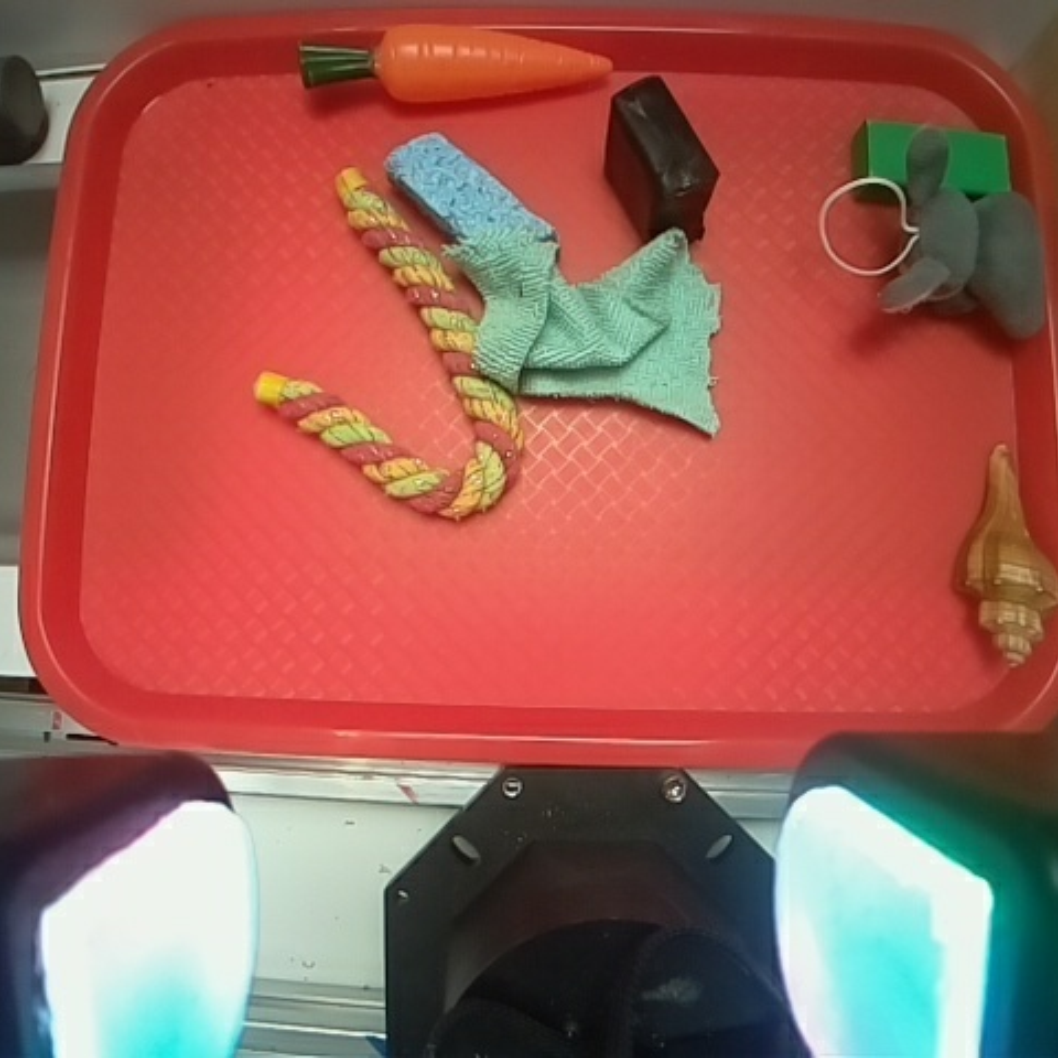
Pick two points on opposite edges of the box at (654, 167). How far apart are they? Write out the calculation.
Physical size ≈ 4.2 cm
Endpoints: (613, 193), (700, 140)
Apparent size = √((700 - 613)² + (193 - 140)²) = 102 px
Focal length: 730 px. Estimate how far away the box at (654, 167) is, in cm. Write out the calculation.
Depth = focal length × physical size / apparent size = 730 × 4.2 / 102 = 30.1 cm
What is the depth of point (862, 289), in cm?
31.1
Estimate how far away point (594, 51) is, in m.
0.317
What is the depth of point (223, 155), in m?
0.322
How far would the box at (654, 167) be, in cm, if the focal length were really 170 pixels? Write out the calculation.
Depth = focal length × physical size / apparent size = 170 × 4.2 / 102 = 7.0 cm
